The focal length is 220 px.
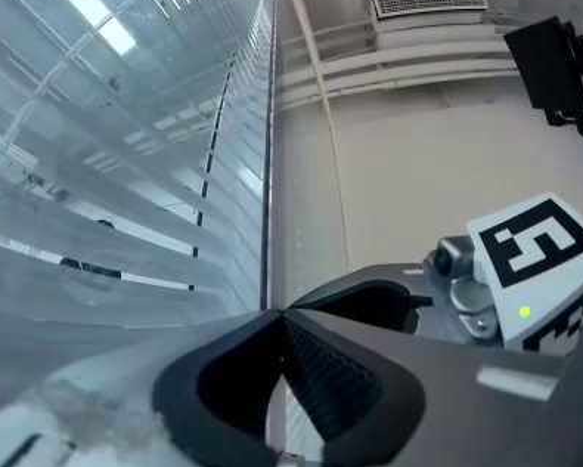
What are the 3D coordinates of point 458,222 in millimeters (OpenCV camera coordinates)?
(1397, -45, 1654)

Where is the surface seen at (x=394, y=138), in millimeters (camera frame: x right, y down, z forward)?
(1057, -922, 1999)

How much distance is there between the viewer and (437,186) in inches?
69.57

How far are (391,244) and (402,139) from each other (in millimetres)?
1055

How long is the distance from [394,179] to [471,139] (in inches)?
35.81

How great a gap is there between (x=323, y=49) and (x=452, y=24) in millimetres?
1359

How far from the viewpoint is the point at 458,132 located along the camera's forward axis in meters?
1.776

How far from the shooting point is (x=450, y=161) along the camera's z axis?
5.779 feet

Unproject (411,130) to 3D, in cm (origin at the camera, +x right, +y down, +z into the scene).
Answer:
(123.4, -99.4, 195.8)

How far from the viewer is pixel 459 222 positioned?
1.649 meters

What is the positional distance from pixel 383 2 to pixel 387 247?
2104 millimetres

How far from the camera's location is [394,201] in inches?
73.77

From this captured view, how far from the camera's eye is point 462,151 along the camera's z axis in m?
1.733

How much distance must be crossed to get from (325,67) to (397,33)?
758 millimetres

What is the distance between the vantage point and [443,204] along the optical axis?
1724 millimetres

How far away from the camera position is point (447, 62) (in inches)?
60.06

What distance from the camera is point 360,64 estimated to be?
5.292 ft

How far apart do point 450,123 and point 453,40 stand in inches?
32.09
